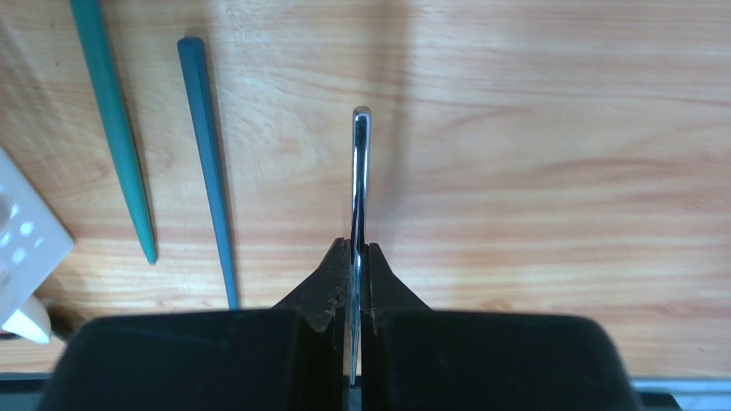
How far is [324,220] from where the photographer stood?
16.4cm

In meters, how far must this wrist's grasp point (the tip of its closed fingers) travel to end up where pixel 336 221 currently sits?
0.020

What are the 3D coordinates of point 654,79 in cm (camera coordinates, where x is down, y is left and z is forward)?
(-4.3, -10.1, 12.6)

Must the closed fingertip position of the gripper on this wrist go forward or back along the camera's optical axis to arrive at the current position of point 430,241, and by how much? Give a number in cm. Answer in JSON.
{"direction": "forward", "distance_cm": 2.2}

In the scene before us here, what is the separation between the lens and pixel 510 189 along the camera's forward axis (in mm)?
154

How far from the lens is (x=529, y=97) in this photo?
130 mm

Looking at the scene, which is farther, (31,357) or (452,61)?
(31,357)

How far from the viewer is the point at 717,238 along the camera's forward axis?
171 mm

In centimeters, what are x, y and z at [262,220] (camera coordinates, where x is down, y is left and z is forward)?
(0.7, 4.4, 16.4)

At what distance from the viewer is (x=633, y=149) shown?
0.467ft

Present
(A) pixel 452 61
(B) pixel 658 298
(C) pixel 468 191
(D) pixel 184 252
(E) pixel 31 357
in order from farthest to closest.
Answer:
(E) pixel 31 357 > (B) pixel 658 298 > (D) pixel 184 252 > (C) pixel 468 191 > (A) pixel 452 61

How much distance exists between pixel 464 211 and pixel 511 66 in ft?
0.205

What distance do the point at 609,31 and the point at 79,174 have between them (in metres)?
0.202

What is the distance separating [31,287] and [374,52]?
0.534 feet

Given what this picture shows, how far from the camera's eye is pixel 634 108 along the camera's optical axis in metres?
0.132

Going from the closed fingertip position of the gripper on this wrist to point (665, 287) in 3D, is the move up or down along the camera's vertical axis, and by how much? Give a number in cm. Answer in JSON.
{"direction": "down", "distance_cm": 2.7}

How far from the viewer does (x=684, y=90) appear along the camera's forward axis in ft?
0.420

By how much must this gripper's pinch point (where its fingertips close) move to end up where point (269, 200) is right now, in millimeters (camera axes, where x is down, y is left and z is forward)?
(-19, 38, 7)

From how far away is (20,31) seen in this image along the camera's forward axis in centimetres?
11.6

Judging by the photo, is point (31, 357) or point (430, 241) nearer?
point (430, 241)

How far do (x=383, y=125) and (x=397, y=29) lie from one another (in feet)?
0.109

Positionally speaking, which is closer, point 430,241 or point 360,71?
point 360,71

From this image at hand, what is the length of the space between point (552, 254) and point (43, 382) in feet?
1.115

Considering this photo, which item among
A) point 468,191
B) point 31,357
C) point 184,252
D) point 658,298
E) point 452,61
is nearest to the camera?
point 452,61

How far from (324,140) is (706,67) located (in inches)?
5.25

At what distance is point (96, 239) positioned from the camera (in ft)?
0.558

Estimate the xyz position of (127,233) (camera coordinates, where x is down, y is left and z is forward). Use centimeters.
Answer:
(1.4, 10.8, 16.8)
